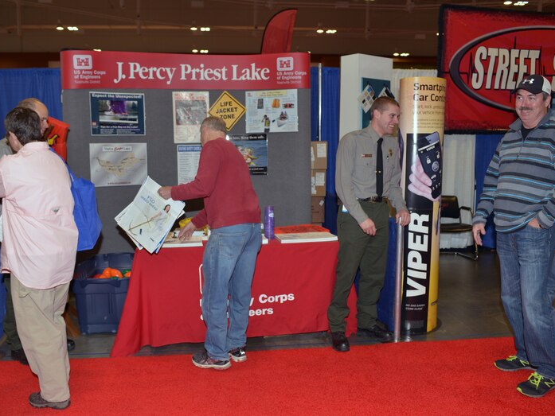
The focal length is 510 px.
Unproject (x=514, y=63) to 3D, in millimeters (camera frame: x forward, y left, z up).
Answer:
(6188, -2879, 1758)

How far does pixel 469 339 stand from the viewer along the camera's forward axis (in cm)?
394

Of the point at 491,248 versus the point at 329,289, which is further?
the point at 491,248

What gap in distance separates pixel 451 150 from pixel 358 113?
2276 mm

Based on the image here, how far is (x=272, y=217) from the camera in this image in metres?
3.85

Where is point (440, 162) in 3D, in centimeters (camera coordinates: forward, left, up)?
(397, -127, 35)

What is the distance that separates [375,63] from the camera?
18.3ft

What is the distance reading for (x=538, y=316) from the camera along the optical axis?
114 inches

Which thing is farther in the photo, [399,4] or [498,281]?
[399,4]

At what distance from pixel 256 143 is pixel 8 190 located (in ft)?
7.99

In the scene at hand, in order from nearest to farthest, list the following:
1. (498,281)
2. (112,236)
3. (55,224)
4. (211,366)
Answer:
1. (55,224)
2. (211,366)
3. (112,236)
4. (498,281)

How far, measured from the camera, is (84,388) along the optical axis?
9.95 ft

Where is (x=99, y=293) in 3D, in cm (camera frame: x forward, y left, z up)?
(397, 138, -66)

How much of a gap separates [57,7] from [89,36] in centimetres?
175

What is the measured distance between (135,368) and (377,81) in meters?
3.92

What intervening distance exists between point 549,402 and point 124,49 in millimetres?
11858

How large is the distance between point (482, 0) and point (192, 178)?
8993 millimetres

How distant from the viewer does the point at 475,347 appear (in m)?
3.73

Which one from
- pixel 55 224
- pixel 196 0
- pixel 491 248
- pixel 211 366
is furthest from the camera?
pixel 196 0

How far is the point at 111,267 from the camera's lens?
4480 mm

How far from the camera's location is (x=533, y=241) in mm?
2852

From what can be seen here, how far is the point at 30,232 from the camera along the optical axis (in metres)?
2.56

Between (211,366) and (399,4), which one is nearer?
(211,366)
